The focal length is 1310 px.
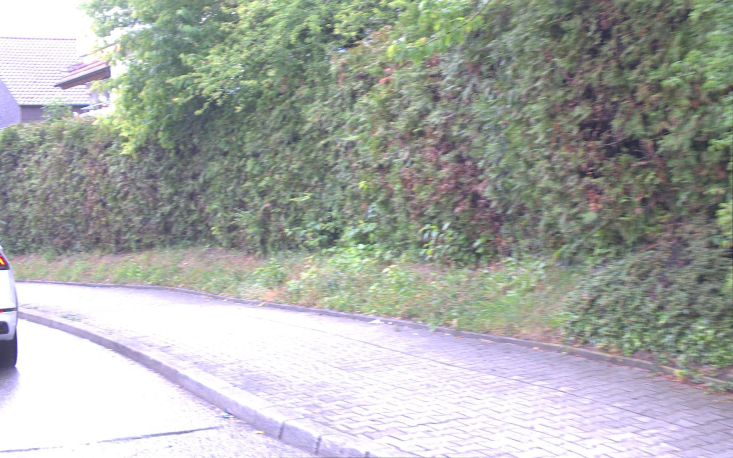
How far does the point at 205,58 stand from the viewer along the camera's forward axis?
18.6 metres

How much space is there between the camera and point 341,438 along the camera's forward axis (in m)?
7.54

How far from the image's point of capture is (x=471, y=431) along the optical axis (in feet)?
24.8

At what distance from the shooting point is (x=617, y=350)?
926 centimetres

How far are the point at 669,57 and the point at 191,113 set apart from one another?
1209 centimetres

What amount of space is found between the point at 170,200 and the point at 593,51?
1334 centimetres

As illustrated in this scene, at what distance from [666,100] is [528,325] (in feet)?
7.94

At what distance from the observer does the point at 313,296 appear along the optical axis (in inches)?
602

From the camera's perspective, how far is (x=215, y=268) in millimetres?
20471

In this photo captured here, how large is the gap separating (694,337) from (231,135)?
12212 millimetres

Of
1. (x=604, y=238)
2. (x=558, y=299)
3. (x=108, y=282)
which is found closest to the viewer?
(x=604, y=238)

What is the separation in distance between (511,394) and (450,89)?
4985 mm

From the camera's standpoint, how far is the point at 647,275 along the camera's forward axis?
9.26m

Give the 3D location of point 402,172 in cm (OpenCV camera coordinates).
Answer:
(41, -56, 1416)

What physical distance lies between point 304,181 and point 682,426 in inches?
407

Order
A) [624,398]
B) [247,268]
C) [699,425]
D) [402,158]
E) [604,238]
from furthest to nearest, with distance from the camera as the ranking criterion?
[247,268] > [402,158] > [604,238] > [624,398] > [699,425]

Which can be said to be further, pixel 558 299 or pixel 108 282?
pixel 108 282

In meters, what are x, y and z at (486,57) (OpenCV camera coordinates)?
(1.14, -1.54, 12.13)

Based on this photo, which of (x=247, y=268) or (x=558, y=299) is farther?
(x=247, y=268)

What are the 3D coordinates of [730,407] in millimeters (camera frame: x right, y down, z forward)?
(2196, 1087, 7841)

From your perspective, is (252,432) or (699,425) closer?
(699,425)

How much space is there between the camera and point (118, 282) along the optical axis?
75.5 ft

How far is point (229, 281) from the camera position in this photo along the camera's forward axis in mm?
18961
